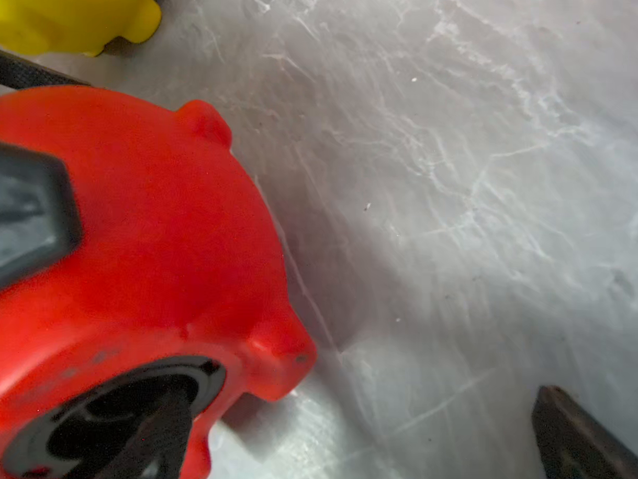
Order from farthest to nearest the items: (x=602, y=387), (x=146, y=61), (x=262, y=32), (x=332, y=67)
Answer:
(x=146, y=61), (x=262, y=32), (x=332, y=67), (x=602, y=387)

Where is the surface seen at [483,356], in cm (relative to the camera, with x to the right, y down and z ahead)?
(5.2, 3.4, 10.8)

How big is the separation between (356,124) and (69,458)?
12.7 cm

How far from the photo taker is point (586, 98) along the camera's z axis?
0.104 metres

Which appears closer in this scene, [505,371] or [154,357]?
[154,357]

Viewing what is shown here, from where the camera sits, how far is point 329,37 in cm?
16.1

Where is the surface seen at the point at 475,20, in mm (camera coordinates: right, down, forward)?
(63, -82, 128)

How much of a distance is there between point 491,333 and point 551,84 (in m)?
0.083

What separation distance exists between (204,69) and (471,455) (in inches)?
8.14

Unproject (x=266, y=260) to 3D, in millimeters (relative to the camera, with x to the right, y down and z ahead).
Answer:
(-14, 5, 101)

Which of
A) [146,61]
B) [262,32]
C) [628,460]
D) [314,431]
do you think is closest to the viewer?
[628,460]

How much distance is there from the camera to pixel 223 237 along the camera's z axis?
92mm

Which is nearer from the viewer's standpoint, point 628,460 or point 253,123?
point 628,460

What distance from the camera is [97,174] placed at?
7.9cm

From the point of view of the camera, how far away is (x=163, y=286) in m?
0.078

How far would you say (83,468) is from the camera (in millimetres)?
77

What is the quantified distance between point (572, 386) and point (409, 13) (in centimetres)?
14.3

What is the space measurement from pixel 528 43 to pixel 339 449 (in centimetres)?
15.0

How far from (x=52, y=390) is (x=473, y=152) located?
12.5cm

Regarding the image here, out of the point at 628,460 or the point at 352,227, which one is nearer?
the point at 628,460

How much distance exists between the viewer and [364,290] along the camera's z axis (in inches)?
5.15

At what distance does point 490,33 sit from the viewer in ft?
0.407

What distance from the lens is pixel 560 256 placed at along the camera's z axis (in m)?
0.102
